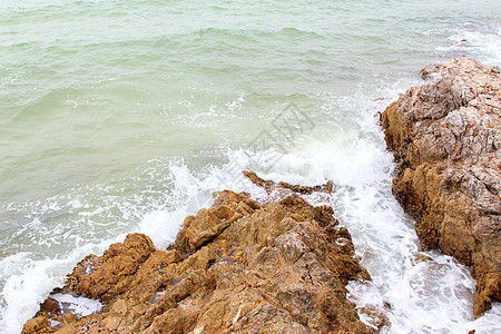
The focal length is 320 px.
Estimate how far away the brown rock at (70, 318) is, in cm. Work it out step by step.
Opposite edges: (63, 318), (77, 318)
Actual size ~ 26.9 cm
Apparent size = 77 - 63 = 14 px
Distance = focal length * actual size / apparent size = 320 * 26.9 / 14 = 614.9 cm
